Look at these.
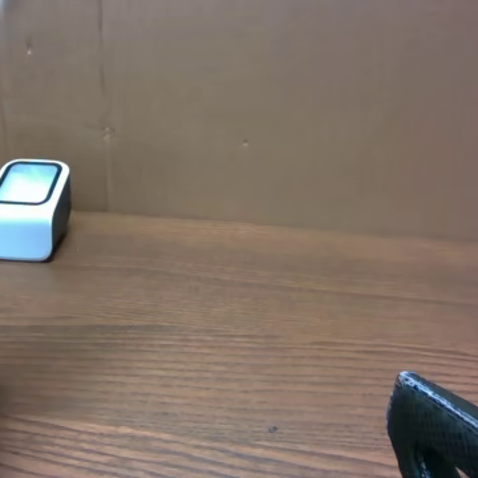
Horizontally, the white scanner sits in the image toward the left.
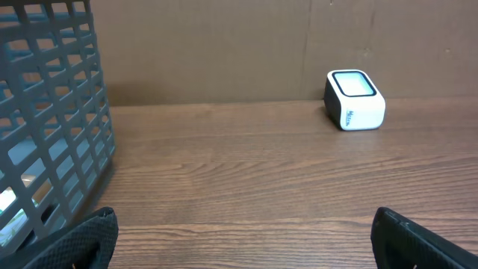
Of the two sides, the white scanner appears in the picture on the right.
